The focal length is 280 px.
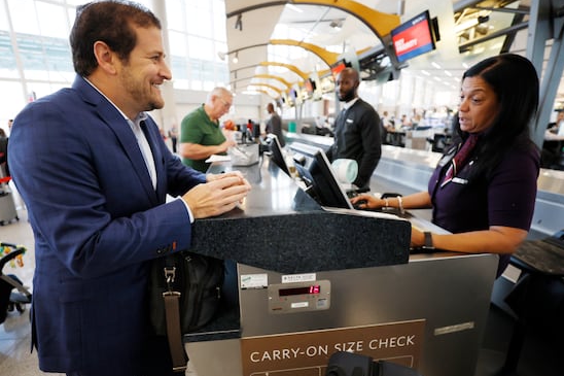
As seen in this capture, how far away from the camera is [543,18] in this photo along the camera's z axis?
2.59 metres

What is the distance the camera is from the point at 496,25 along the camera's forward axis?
14.1 feet

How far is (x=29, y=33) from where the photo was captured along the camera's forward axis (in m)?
10.7

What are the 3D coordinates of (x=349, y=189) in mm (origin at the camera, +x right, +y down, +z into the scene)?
(419, 5, 1743)

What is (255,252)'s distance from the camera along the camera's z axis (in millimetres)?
802

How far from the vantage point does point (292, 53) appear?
22434 mm

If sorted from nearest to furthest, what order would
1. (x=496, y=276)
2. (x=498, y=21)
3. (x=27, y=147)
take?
1. (x=27, y=147)
2. (x=496, y=276)
3. (x=498, y=21)

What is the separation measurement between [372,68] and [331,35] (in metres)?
1.42

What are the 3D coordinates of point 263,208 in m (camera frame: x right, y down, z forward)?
(-0.06, 0.06, 0.87)

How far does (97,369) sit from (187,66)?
67.6 feet

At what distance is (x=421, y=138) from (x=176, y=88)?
52.4ft

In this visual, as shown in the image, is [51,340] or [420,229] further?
[420,229]

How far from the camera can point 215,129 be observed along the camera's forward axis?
9.33 ft

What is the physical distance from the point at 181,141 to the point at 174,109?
40.0 ft

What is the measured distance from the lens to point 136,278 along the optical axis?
34.3 inches

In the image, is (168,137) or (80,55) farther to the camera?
(168,137)

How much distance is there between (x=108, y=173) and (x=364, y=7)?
5772 mm

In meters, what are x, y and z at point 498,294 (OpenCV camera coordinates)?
(1.83, 0.89, 2.40)

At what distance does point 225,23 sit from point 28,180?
5.17 metres

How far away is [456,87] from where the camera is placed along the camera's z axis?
23672mm

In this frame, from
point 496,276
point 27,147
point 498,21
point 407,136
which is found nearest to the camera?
point 27,147

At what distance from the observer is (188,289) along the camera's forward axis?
81 centimetres

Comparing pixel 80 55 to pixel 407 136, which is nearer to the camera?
pixel 80 55
